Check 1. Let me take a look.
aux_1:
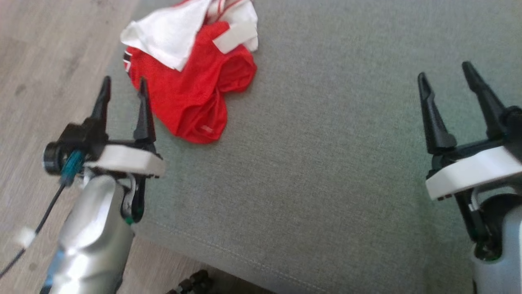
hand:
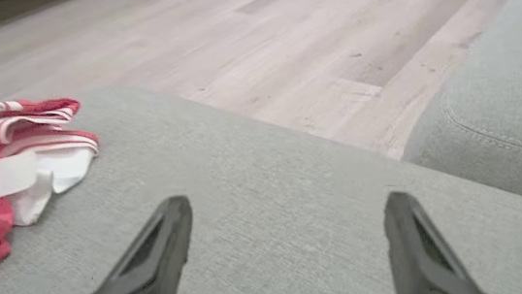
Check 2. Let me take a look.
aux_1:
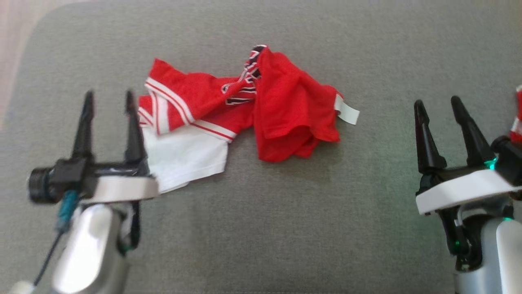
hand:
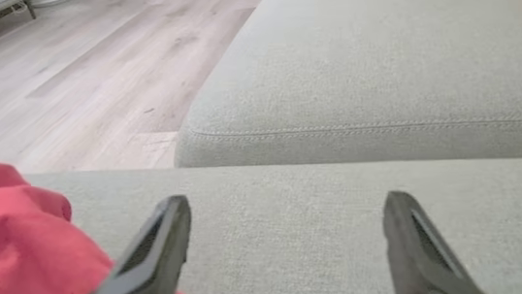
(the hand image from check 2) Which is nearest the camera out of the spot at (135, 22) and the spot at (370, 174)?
spot at (370, 174)

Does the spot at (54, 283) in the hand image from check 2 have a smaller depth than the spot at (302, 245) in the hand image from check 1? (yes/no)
Yes.

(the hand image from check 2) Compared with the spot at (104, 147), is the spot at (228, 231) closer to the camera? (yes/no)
Yes.

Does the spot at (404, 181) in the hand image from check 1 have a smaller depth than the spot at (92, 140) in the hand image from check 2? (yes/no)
Yes.

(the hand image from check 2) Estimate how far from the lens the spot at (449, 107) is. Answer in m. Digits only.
0.52

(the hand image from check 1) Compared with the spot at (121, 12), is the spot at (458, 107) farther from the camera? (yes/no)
No.

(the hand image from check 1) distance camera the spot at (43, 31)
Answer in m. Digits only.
1.79

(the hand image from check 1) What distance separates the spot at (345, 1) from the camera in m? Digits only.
1.72

